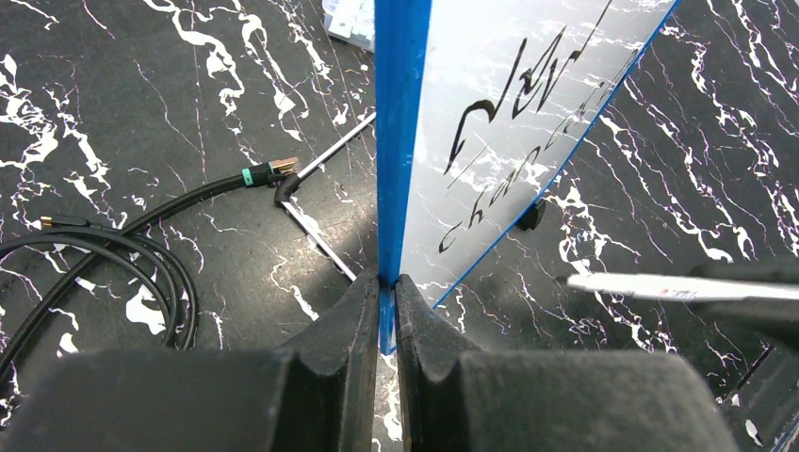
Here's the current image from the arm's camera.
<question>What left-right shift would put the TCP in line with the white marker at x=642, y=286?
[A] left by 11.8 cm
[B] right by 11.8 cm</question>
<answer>[B] right by 11.8 cm</answer>
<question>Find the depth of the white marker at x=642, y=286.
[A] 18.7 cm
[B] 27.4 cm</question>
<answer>[A] 18.7 cm</answer>
